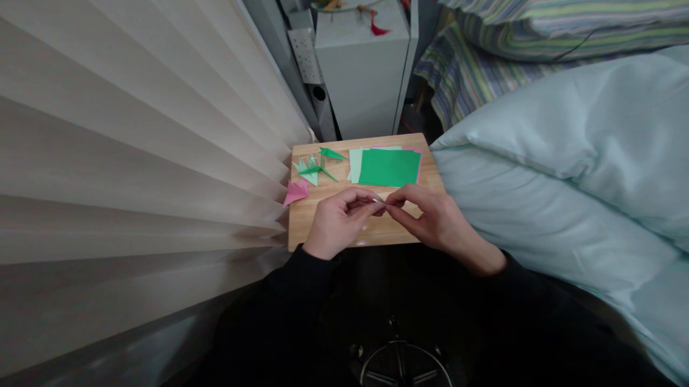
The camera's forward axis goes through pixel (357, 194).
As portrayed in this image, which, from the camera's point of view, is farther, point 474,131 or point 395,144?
point 395,144

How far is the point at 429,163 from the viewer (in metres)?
0.467

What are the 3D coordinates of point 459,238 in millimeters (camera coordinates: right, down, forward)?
(111, 63, 186)

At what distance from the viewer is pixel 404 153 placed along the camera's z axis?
1.588ft

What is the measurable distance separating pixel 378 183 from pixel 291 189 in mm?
227

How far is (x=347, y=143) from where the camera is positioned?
0.514 m

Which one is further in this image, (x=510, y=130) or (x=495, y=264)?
(x=510, y=130)

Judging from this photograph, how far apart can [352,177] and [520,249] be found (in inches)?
15.97

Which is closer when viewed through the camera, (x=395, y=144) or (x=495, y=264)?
(x=495, y=264)

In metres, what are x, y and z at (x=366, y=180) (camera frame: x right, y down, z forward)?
(0.024, -0.055, 0.458)

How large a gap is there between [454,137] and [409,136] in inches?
5.28

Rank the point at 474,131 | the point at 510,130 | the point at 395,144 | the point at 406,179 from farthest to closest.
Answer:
the point at 395,144, the point at 406,179, the point at 474,131, the point at 510,130

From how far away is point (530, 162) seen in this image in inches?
12.25

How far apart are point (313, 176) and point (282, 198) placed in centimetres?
11.6

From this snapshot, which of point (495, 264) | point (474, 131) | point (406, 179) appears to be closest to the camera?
point (495, 264)

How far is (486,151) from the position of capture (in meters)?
0.390

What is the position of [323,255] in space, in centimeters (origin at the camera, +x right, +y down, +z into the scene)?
(-4.0, 9.4, 20.1)

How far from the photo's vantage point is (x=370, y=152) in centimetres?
49.6

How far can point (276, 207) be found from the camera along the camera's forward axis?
17.23 inches

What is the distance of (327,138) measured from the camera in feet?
2.837

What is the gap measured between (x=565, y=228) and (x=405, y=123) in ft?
3.149

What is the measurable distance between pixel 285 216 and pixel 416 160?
16.20 inches

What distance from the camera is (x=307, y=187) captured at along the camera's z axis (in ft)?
1.523
